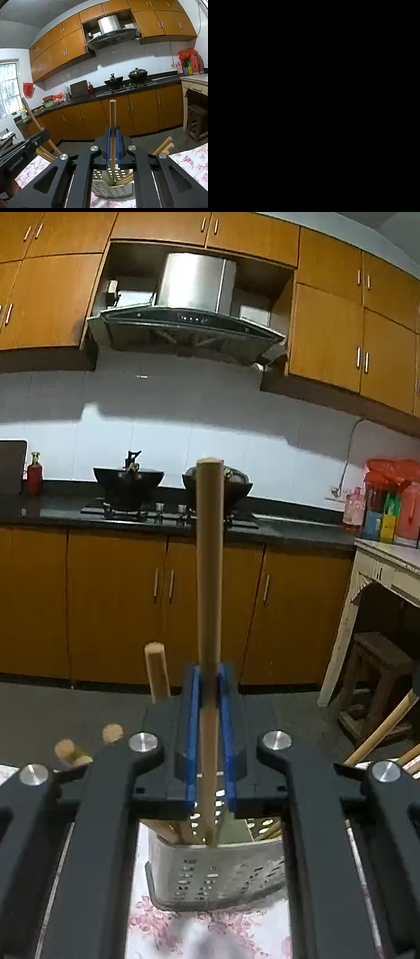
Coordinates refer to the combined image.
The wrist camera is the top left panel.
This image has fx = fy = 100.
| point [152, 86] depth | 1.14 m |
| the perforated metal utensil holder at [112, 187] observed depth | 0.17 m |
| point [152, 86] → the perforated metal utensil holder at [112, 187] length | 1.22 m |
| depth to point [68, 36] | 1.41 m |
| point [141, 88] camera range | 1.18 m |
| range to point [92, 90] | 1.90 m |
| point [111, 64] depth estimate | 1.73 m |
